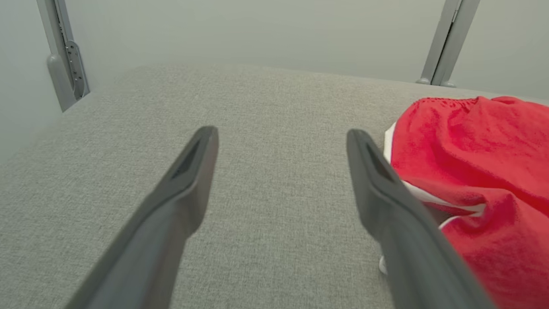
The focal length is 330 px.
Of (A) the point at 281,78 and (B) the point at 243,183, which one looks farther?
(A) the point at 281,78

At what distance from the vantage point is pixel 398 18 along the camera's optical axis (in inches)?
29.81

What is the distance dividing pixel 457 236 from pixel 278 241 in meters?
0.12

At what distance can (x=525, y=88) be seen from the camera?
0.82 m

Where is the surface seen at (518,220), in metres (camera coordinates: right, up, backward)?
(0.132, -0.035, -0.175)

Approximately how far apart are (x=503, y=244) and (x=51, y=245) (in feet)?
0.94

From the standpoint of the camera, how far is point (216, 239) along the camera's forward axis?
24.0cm

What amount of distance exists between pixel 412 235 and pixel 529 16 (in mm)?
931

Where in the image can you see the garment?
(544, 210)

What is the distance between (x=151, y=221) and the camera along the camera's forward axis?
7.2 centimetres

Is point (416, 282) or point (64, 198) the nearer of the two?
point (416, 282)

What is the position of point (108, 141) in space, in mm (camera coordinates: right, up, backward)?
(-168, 13, -323)

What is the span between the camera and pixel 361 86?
0.46 metres

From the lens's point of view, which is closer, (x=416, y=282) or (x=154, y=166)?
(x=416, y=282)

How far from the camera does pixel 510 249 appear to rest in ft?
0.58

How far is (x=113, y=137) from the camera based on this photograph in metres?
0.33

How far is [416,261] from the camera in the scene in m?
0.07

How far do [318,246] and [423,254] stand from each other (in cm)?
17.9
